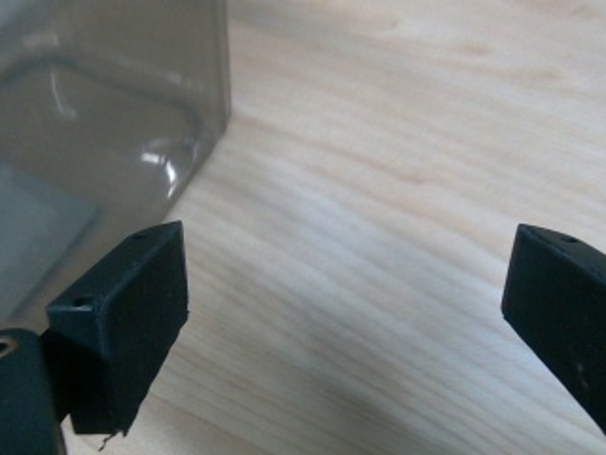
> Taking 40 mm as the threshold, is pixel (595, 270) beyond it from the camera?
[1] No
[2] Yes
2
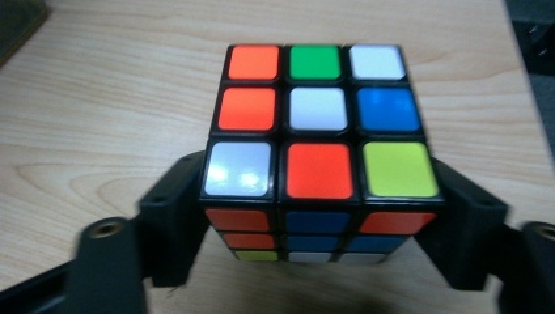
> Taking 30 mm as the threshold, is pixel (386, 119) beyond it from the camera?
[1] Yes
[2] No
1
